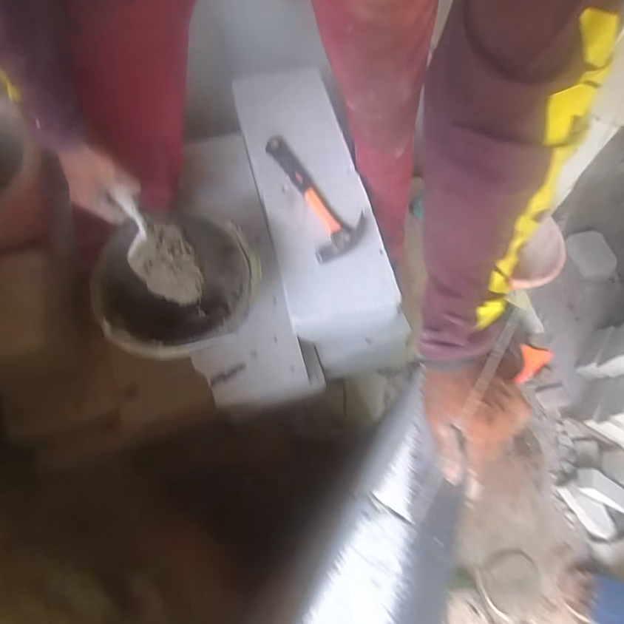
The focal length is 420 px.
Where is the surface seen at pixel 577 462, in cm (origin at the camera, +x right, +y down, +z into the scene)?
(105.5, 59.9, 168.2)

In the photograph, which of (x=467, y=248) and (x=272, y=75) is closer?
(x=467, y=248)

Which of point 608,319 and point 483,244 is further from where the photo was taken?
point 608,319

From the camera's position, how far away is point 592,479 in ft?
5.243

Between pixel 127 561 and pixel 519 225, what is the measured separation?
856mm

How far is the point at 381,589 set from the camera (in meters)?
0.401

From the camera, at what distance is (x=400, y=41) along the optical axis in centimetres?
58.4

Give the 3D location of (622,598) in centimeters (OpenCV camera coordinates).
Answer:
(99.9, 92.3, 136.1)

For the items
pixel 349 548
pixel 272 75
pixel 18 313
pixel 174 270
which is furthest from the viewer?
pixel 272 75

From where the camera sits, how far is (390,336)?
2.866 feet

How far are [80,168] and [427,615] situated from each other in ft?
2.096

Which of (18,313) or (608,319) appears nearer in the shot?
(18,313)

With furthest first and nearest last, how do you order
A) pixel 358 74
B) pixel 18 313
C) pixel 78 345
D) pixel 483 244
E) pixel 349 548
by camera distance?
1. pixel 78 345
2. pixel 18 313
3. pixel 358 74
4. pixel 349 548
5. pixel 483 244

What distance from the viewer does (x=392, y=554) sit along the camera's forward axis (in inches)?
16.26

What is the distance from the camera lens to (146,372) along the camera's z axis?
881mm

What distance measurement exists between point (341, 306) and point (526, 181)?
0.465m

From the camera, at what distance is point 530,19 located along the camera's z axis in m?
0.231

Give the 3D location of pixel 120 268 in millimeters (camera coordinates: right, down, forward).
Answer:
(-304, -69, 670)

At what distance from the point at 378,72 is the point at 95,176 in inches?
16.76

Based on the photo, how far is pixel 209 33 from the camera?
1.338 meters

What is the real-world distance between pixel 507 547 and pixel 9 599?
165.0cm

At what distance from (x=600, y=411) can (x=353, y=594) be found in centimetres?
163.8

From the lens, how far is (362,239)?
78.5 centimetres
